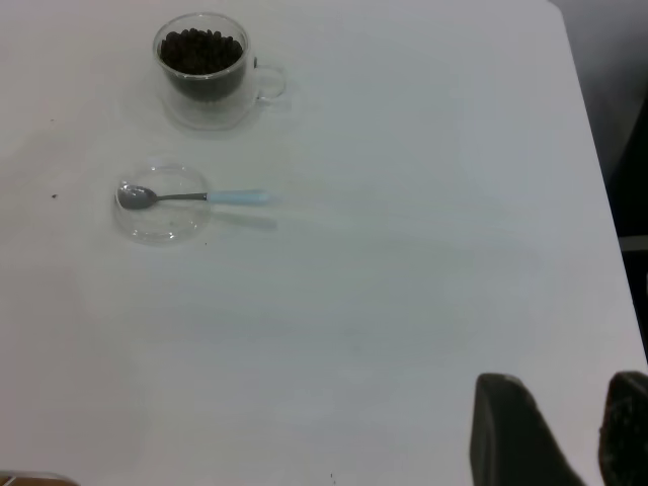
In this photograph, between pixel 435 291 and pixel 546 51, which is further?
pixel 546 51

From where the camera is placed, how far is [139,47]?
67.0 centimetres

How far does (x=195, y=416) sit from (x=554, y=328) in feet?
0.97

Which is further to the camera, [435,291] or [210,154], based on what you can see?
[210,154]

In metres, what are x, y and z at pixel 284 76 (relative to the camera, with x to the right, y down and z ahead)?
(-0.037, -0.182, 0.653)

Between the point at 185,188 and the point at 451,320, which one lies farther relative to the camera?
the point at 185,188

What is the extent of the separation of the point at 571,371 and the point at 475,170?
20.7cm

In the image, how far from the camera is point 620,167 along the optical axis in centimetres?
105.1

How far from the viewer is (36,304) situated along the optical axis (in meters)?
0.51

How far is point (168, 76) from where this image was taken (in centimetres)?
55.9

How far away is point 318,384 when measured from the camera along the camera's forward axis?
0.48 metres

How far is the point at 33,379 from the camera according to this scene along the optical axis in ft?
1.55

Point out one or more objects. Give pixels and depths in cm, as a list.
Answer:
- spoon (193,196): 56.7 cm

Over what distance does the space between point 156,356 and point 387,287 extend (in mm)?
197

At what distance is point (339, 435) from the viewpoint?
1.506 feet

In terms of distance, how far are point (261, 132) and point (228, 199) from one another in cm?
8.9

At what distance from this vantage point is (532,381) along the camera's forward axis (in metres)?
0.49

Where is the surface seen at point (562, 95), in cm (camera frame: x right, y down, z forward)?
(25.5, -16.0, 65.1)
